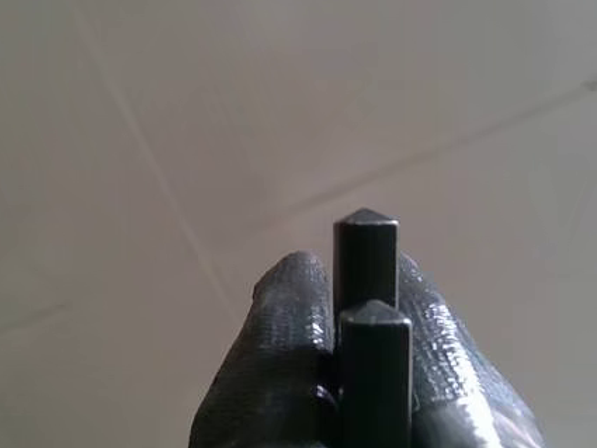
- What is the direct line distance between pixel (526,426) and pixel (184,167), in millimetres?
- Best guess: 237mm.
- Estimate depth: pixel (433,320). Give it in millimetres.
- About 74mm from the camera.
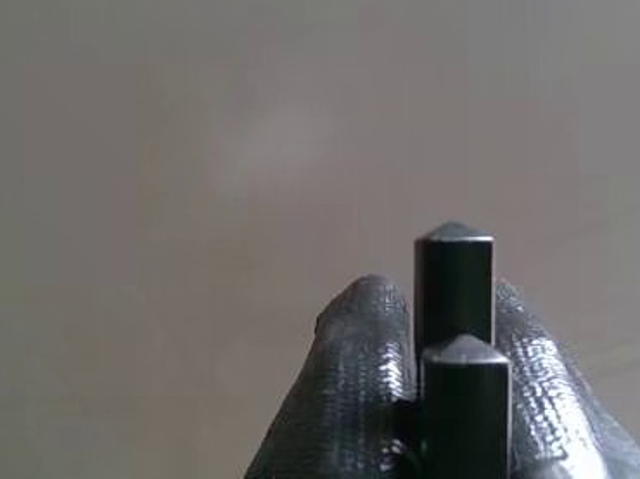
- What is the direct line distance between pixel (509,306) and pixel (353,365), in millimetres?
- Best guess: 22mm.
- Estimate depth: pixel (268,467). Give it in millimetres.
- About 66mm from the camera.
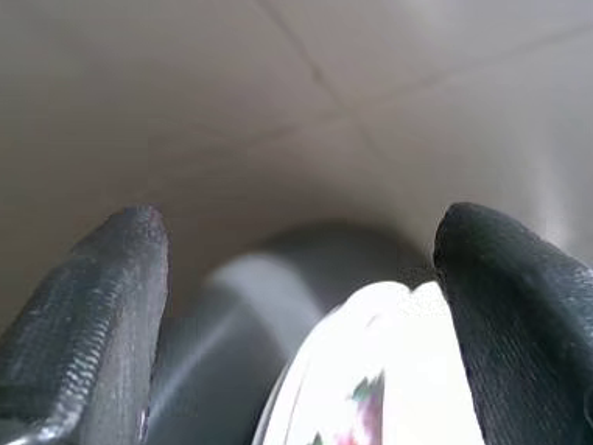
- What is the direct line distance between pixel (486,383) and pixel (467,136), in millimetres?
- Best guess: 272mm.
- Estimate depth: pixel (486,383). Give it in millimetres.
- About 82mm from the camera.
